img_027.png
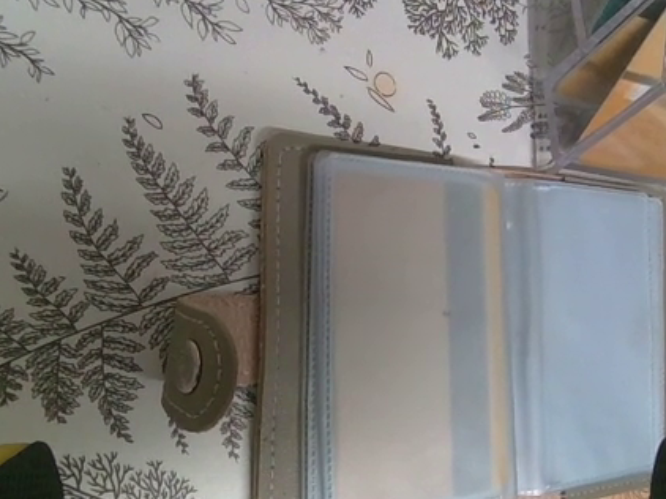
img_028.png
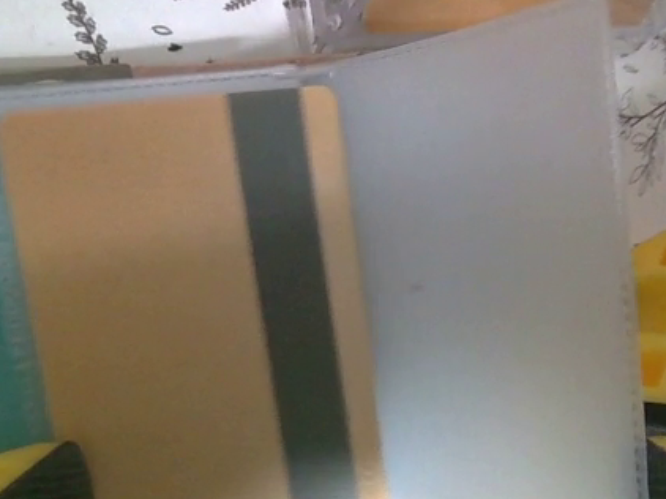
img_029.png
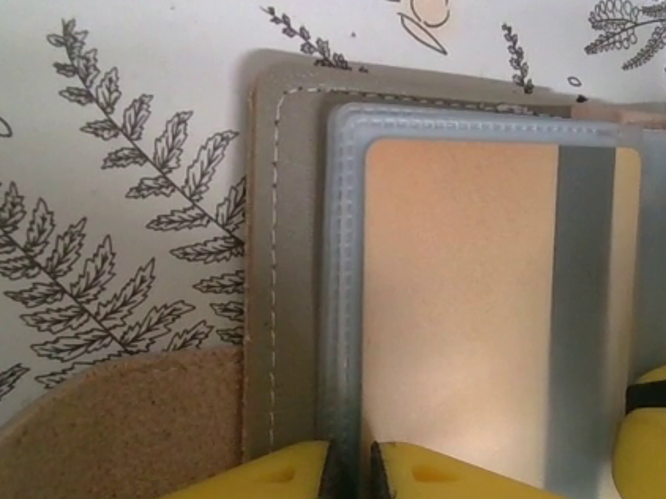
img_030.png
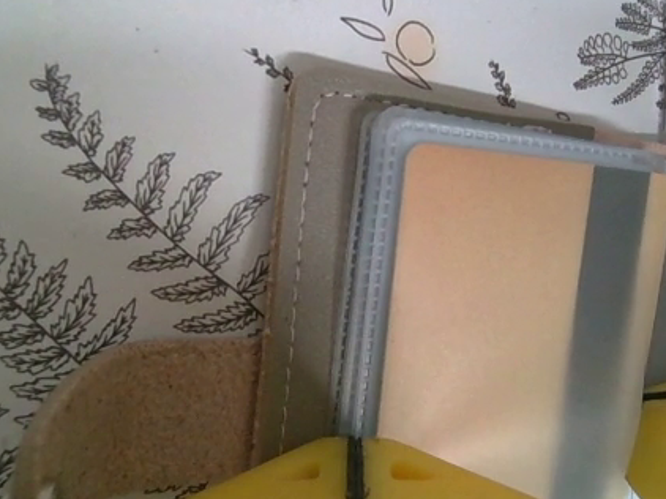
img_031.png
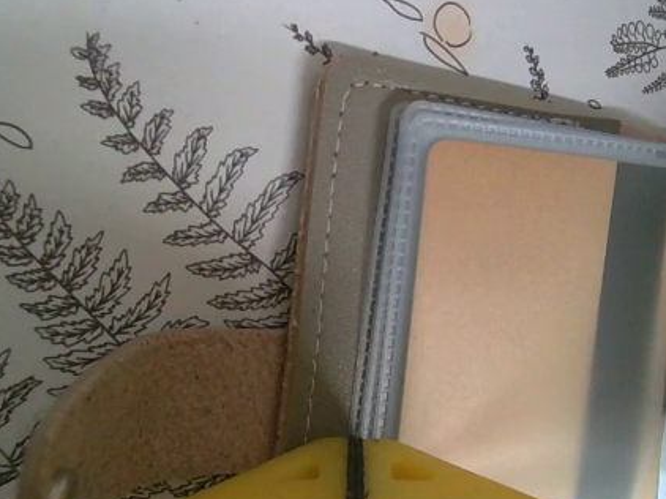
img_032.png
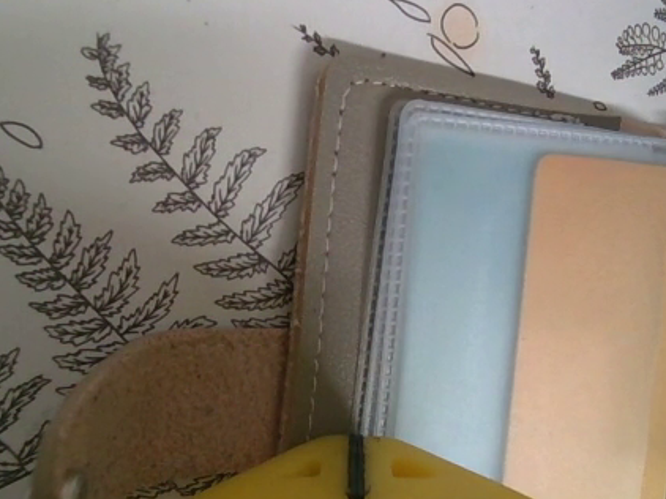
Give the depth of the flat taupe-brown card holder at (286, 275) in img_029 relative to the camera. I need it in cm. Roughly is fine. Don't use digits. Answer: Nine centimetres
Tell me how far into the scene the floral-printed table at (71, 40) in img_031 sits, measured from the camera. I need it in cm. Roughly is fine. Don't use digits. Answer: Eight centimetres
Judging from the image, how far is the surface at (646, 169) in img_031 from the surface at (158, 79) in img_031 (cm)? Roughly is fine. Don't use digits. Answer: Nine centimetres
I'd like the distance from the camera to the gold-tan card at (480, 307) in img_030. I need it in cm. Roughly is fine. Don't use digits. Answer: Ten centimetres
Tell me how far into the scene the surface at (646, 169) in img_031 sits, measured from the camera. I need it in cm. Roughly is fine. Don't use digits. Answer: Eleven centimetres
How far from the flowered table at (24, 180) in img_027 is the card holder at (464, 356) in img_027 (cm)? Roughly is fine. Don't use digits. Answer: Twelve centimetres
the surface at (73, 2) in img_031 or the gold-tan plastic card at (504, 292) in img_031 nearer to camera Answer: The surface at (73, 2) in img_031
